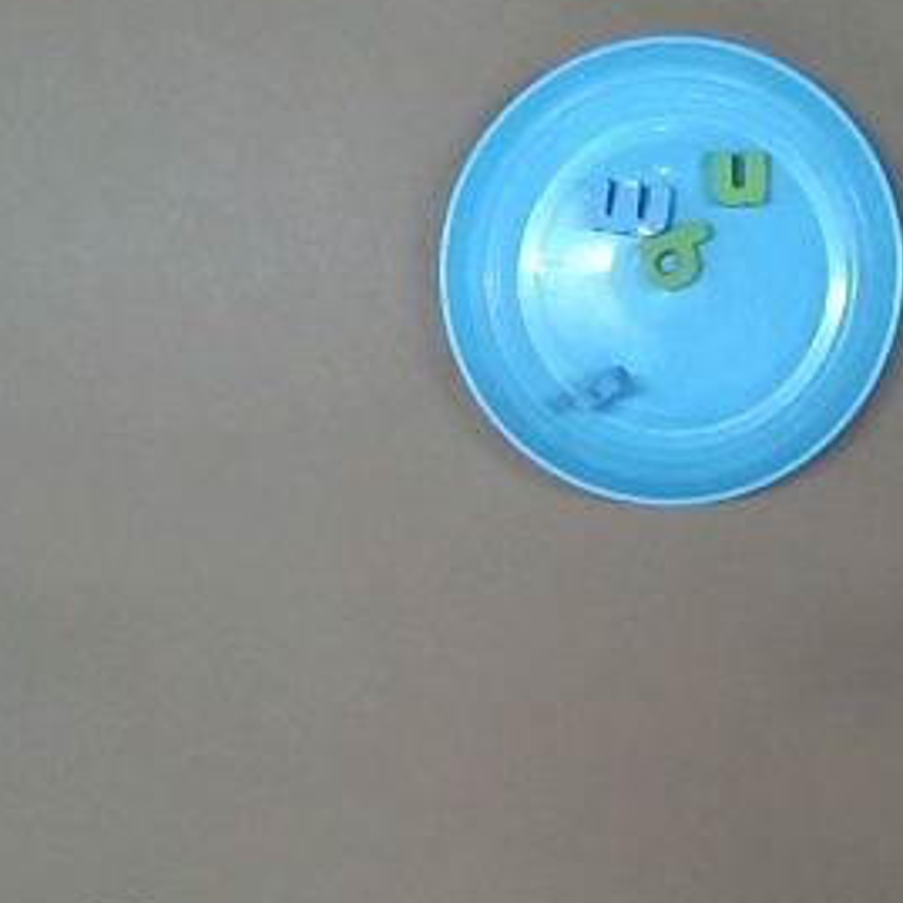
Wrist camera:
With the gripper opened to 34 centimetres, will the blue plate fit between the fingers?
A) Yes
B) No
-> A) Yes
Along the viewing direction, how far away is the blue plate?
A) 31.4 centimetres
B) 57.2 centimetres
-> B) 57.2 centimetres
